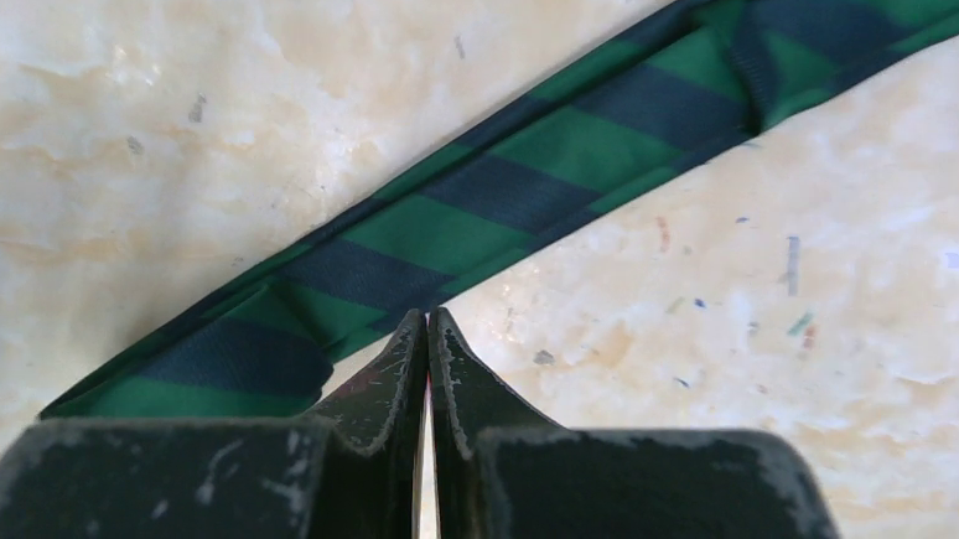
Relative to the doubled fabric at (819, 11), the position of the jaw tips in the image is lower.
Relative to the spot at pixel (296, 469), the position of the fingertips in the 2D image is higher.
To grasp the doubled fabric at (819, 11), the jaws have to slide right.
